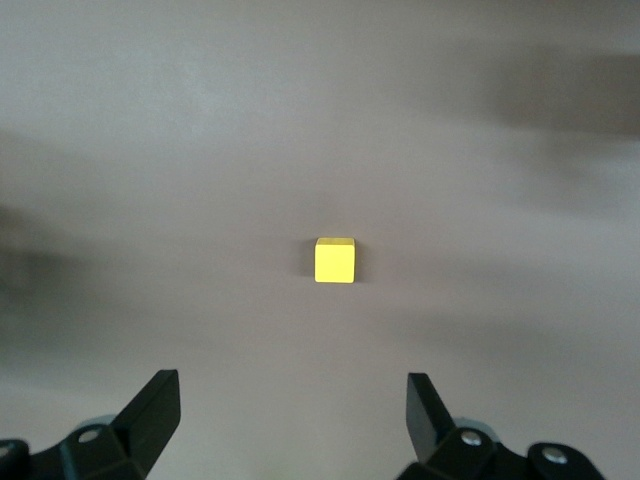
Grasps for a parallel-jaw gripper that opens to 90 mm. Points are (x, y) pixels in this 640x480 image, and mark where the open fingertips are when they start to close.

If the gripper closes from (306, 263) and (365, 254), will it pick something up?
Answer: Yes

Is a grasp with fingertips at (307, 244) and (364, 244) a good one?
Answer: Yes

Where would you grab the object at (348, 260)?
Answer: [[310, 257], [361, 258]]

